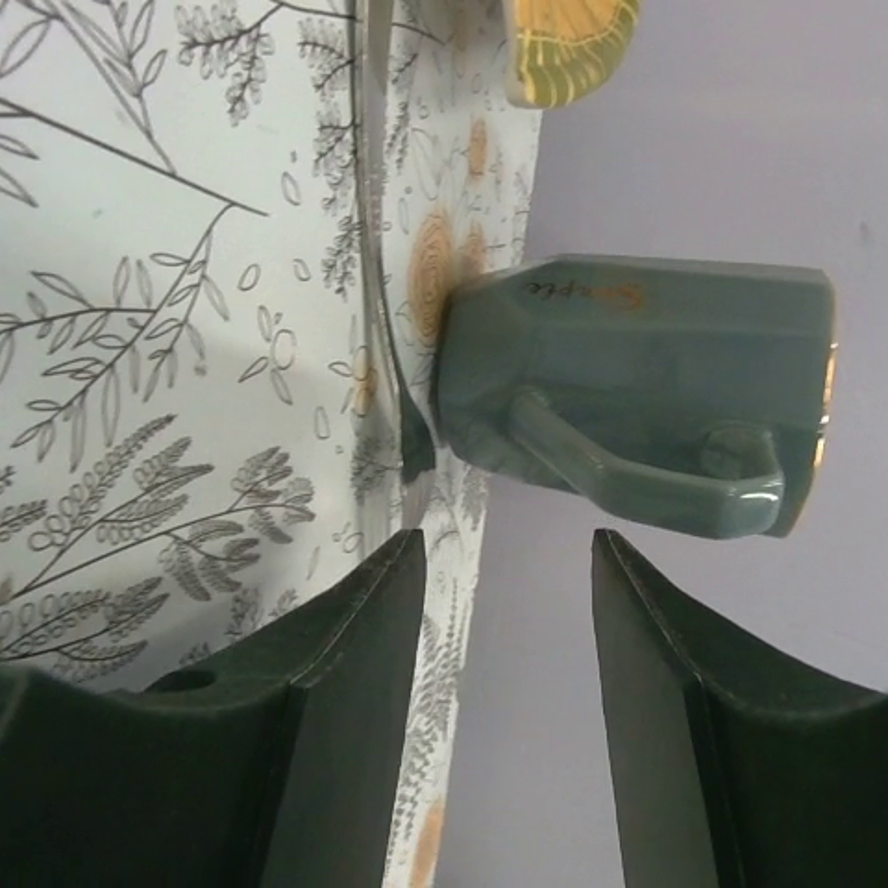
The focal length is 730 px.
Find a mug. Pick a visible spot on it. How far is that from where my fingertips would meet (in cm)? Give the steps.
Where the fingertips would meet: at (506, 545), depth ≈ 14.9 cm
Mug: at (650, 387), depth ≈ 19.7 cm
Ahead = object depth - fingertip depth = 19.7 - 14.9 = 4.8 cm
Right of the fingertips ≈ 3.8 cm
Down from the fingertips ≈ -3.7 cm
Total distance = sqrt(ahead^2 + right^2 + down^2) = sqrt(4.8^2 + 3.8^2 + (-3.7)^2) = 7.2 cm
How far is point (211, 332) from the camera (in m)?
0.116
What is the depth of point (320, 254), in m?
0.147
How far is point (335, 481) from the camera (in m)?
0.170
